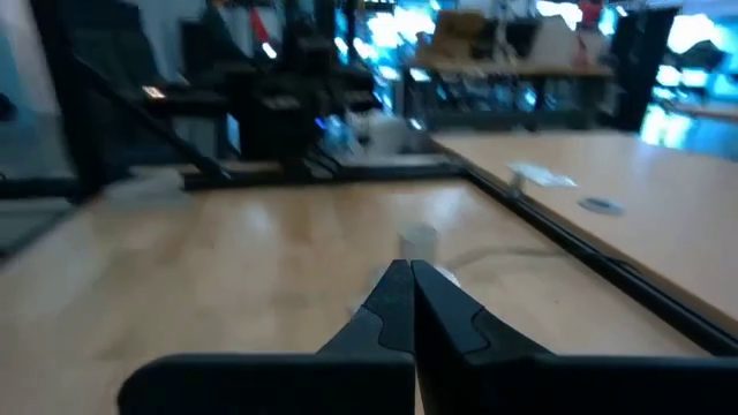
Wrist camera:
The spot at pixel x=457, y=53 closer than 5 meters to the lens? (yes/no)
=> Yes.
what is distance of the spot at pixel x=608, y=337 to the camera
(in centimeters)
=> 35.7
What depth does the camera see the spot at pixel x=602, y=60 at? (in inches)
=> 95.6
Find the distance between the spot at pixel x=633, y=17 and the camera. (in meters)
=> 3.686
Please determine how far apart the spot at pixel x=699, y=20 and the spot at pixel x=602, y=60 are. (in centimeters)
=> 191.5
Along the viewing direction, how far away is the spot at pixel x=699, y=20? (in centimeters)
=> 338.6
